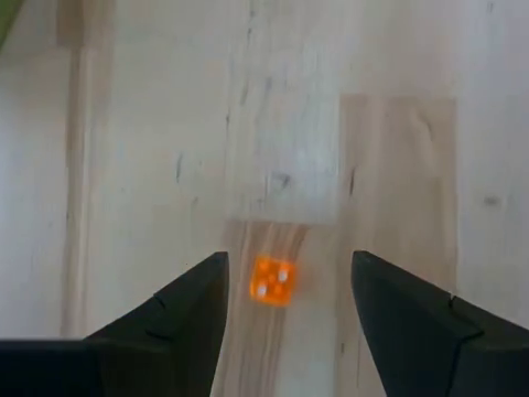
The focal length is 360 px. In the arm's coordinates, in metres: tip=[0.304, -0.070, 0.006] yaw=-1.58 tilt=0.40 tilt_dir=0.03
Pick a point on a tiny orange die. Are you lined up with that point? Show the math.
Tiny orange die: at (272, 280)
Where the gripper would land: (290, 257)
Offset right in the picture ≈ -0.006 m
Offset up in the picture ≈ -0.007 m
Picture right, in the arm's axes = (cos(yaw), sin(yaw)) = (cos(-1.58), sin(-1.58)) = (-0.009, -1.000)
Picture up, in the arm's axes = (-sin(yaw), cos(yaw)) = (1.000, -0.009)
Move = offset right × picture right + offset up × picture up = -0.006 × (-0.009, -1.000) + (-0.007) × (1.000, -0.009) = (-0.007, 0.006) m
New position = tip + move = (0.304, -0.070) + (-0.007, 0.006) = (0.297, -0.064) m
Length of the move = √((-0.007)² + 0.006²) = 0.009 m
Lined up (within 0.02 m)? 0.009 < 0.02, so yes
